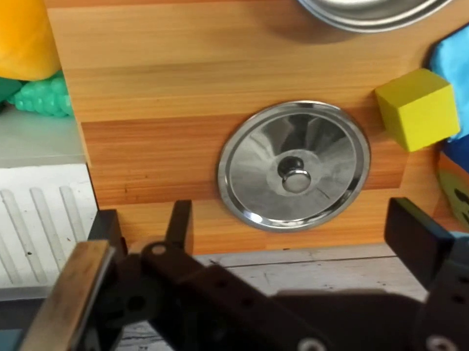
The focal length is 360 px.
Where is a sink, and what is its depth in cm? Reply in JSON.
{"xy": [1, 141], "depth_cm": 23.9}
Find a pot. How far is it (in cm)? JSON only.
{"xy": [374, 17], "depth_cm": 17.0}
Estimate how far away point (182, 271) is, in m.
0.10
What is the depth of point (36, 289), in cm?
25.5
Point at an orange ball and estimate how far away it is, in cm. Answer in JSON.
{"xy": [7, 39], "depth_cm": 20.4}
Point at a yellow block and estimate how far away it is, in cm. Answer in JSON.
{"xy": [418, 109], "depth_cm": 18.0}
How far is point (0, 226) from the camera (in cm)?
23.3
